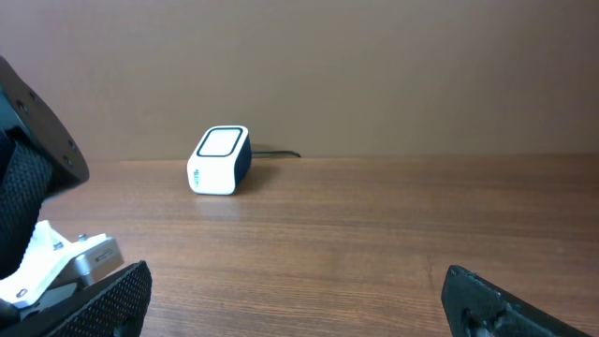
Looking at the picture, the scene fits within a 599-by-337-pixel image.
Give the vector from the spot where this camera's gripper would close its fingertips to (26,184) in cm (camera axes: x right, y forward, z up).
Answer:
(-10.3, 2.0, 2.8)

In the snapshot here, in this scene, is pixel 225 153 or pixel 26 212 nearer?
pixel 26 212

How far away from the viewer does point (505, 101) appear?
53.1 cm

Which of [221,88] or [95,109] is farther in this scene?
[95,109]

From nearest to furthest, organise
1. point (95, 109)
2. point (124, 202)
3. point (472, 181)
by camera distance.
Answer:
point (472, 181), point (124, 202), point (95, 109)

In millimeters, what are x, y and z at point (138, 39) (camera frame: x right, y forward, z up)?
(-310, 589, 249)

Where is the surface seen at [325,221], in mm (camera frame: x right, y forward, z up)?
(40, 433, -77)

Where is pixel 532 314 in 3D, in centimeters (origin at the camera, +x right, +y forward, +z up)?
(5.0, 6.4, -3.1)

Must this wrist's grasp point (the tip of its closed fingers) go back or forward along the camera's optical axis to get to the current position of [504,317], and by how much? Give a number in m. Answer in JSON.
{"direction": "back", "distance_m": 0.027}

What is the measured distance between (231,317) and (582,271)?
0.362 m

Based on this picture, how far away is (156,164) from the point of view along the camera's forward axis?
68.7 centimetres

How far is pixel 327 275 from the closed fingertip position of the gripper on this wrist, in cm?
26.2

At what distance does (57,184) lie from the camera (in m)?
0.128

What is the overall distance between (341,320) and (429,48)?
45.4 cm

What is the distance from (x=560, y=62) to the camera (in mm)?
491

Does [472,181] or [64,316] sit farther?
[472,181]

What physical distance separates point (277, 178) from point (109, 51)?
0.430 metres

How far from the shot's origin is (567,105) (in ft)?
1.698

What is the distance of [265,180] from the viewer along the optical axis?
56.8cm

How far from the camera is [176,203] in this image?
519 mm

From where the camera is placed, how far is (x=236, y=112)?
0.627 m

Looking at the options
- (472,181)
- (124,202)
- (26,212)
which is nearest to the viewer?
(26,212)

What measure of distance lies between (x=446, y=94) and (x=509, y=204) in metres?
0.220

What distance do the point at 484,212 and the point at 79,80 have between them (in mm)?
806

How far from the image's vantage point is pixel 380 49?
526 mm

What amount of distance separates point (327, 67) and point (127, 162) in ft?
1.682

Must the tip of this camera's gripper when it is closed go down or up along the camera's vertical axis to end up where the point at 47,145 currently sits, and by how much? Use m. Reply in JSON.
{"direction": "up", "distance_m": 0.044}
